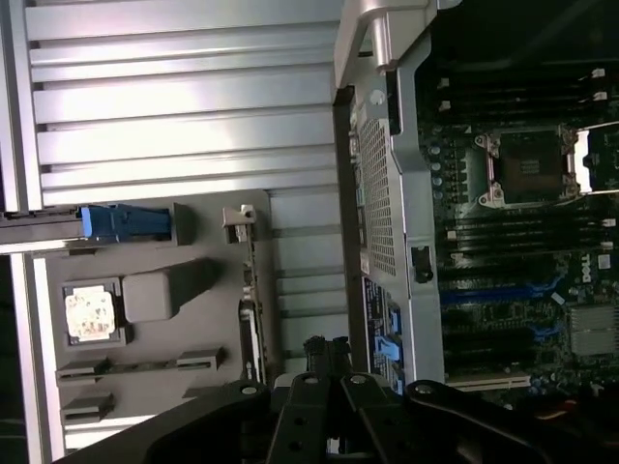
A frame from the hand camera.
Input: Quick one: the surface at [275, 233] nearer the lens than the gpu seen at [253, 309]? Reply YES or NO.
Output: NO.
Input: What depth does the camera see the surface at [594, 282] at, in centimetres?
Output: 35.9 cm.
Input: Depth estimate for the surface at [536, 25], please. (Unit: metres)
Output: 0.269 m.
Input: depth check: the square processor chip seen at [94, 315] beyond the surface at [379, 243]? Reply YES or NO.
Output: YES.
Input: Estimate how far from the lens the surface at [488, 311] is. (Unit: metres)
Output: 0.357 m.
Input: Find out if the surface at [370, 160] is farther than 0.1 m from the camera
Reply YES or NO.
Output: YES.
